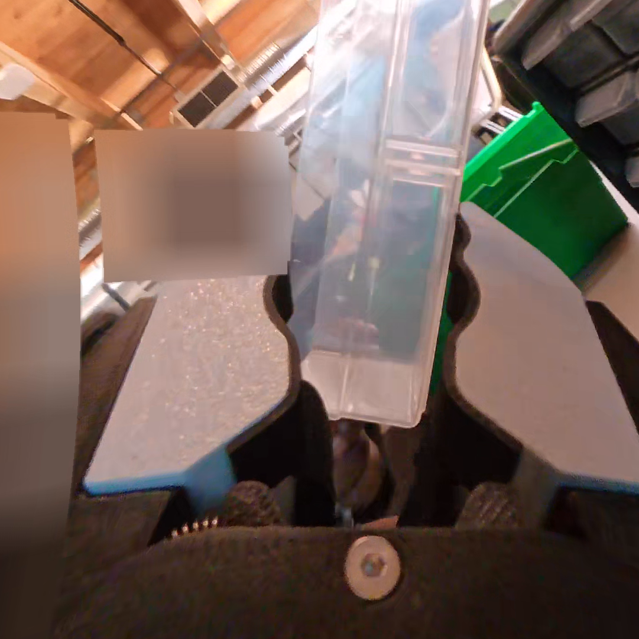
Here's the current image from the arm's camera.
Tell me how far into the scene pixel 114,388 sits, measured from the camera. 3.2 inches
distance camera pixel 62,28 137.4 inches
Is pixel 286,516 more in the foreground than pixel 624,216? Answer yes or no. yes
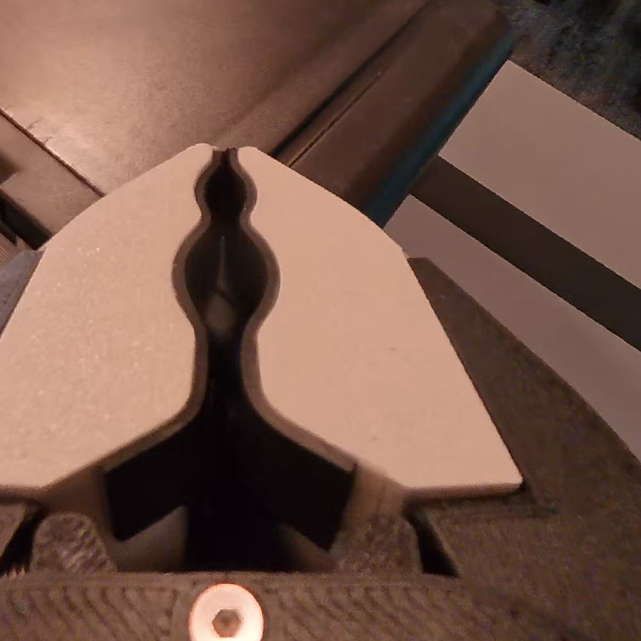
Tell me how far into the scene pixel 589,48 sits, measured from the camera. 70.8 inches
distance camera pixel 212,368 5.4 inches
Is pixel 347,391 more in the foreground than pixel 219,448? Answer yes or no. yes
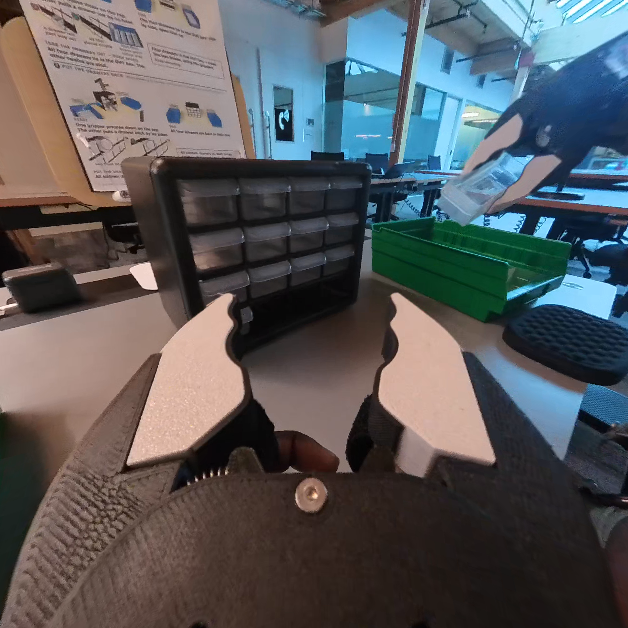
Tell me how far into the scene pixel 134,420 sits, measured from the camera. 2.6 inches
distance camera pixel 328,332 15.2 inches
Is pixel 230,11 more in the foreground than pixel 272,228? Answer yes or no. no
